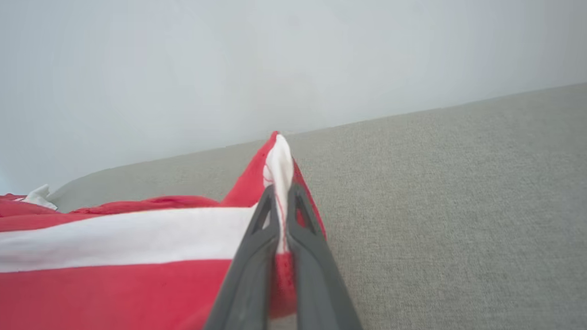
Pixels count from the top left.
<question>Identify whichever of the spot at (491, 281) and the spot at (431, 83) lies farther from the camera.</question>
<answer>The spot at (431, 83) is further away.</answer>
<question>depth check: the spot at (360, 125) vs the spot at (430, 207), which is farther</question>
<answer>I'd go with the spot at (360, 125).</answer>
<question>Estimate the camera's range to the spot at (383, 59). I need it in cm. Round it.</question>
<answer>Depth: 51 cm.</answer>
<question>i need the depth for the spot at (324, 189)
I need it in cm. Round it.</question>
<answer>29 cm.</answer>
